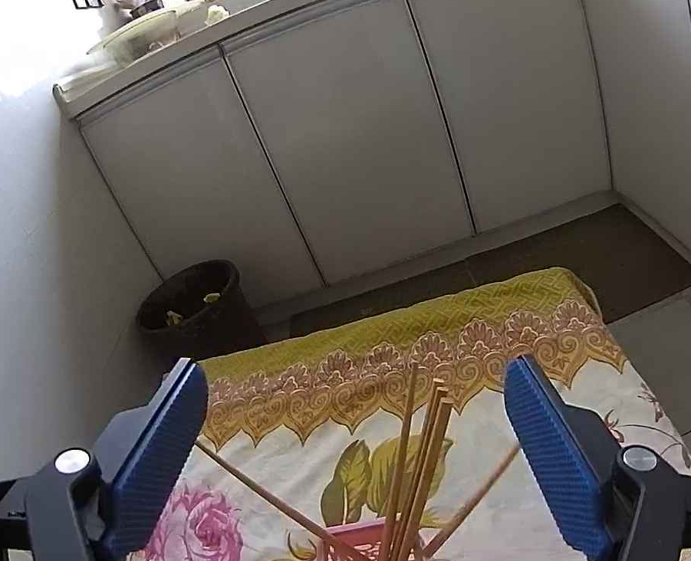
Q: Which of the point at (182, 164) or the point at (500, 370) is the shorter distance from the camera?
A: Between the point at (500, 370) and the point at (182, 164), the nearer to the camera turns out to be the point at (500, 370).
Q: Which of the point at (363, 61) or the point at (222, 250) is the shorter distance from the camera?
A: Between the point at (222, 250) and the point at (363, 61), the nearer to the camera turns out to be the point at (363, 61).
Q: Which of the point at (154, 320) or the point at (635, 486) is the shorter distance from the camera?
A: Between the point at (635, 486) and the point at (154, 320), the nearer to the camera turns out to be the point at (635, 486).
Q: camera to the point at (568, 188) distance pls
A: Looking through the camera, the point at (568, 188) is about 43.3 inches away.
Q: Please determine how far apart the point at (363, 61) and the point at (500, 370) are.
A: The distance of the point at (363, 61) from the point at (500, 370) is about 27.7 inches.
